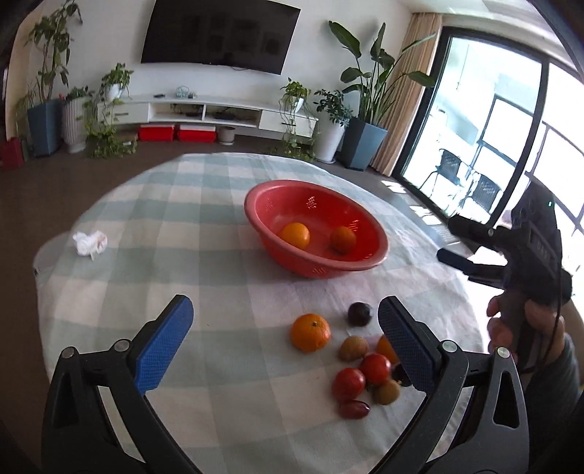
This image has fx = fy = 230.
Query: Could you tell me the width of the red perforated bowl (cm)?
Result: Approx. 18.6 centimetres.
Query: Figure out whether the TV shelf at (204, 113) or the dark plum is nearer the camera.
Result: The dark plum.
